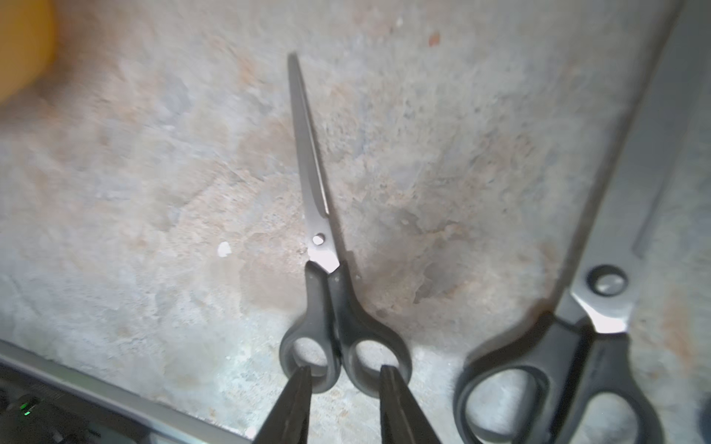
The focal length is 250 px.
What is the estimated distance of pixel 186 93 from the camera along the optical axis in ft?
0.34

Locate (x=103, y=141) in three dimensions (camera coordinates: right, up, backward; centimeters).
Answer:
(-12.1, 4.2, -12.4)

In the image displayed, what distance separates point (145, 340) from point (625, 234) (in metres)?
0.25

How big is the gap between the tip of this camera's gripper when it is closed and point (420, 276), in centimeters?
4.5

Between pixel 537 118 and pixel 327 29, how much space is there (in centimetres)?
7.3

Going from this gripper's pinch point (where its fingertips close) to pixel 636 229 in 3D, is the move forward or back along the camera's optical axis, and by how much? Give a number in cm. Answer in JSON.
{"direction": "back", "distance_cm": 1.7}

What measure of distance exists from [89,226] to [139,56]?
3.93 inches

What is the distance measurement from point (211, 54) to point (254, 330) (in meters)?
0.12

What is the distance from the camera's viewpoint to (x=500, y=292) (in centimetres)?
9.6

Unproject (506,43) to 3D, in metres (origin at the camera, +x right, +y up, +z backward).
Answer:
(0.047, 0.052, -0.073)

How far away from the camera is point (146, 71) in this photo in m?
0.11

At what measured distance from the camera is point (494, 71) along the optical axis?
0.08 metres

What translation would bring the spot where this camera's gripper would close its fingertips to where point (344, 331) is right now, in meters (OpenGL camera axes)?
(-0.002, 0.008, -0.018)

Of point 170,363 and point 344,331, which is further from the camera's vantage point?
point 170,363

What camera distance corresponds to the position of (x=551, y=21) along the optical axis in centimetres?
7.0

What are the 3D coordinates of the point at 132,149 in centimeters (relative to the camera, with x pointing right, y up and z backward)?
(-10.4, 3.7, -12.1)

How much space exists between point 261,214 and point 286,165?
0.081 ft

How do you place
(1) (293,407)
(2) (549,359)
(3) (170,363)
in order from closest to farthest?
(1) (293,407)
(2) (549,359)
(3) (170,363)

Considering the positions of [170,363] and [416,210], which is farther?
[170,363]

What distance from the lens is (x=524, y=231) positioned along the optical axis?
0.09 meters

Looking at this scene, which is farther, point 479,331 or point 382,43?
point 479,331

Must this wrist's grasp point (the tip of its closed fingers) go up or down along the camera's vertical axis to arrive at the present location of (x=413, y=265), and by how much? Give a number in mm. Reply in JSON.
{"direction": "up", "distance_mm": 38}

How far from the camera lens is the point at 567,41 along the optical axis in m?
0.07

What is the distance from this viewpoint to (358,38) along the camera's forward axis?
83 millimetres

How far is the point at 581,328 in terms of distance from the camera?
0.09m

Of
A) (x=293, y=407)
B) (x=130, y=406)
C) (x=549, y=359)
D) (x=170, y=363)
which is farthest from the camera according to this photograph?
(x=130, y=406)

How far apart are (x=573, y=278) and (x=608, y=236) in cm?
1.6
